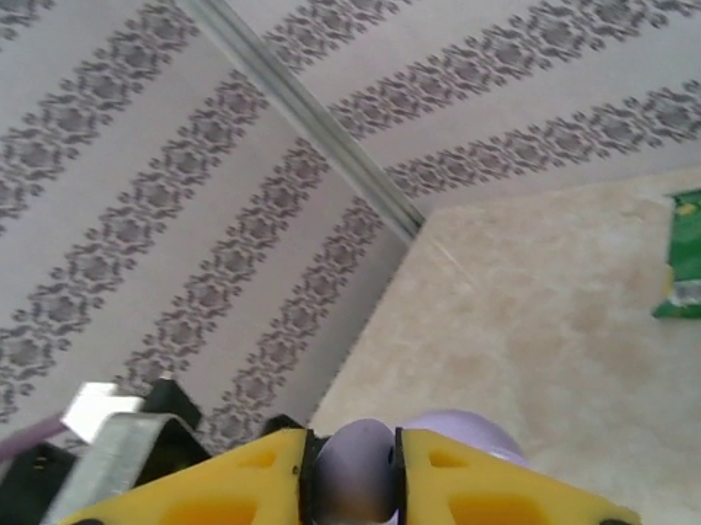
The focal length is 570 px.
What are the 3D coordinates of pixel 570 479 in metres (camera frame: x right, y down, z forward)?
(0.182, 0.179, 0.475)

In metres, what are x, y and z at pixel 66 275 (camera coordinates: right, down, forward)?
(-0.333, 0.015, 0.669)

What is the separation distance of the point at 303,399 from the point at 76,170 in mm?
437

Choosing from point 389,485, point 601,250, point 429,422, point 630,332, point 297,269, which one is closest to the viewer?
point 389,485

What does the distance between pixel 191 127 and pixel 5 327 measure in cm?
33.2

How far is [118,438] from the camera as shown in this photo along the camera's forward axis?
16.6 cm

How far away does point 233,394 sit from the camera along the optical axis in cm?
78.5

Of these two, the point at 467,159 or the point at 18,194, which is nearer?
the point at 18,194

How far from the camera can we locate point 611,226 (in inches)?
24.88

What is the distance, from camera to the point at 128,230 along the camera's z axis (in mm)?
713

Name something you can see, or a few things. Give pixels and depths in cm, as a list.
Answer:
- lavender earbud [357, 471]: 9.0 cm

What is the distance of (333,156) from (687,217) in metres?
0.508

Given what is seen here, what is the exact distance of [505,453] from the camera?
0.147 m

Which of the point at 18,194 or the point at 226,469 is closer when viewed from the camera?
the point at 226,469

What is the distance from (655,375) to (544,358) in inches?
4.47

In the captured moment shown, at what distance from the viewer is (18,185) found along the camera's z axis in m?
0.642

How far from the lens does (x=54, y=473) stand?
231 millimetres

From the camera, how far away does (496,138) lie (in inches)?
28.49
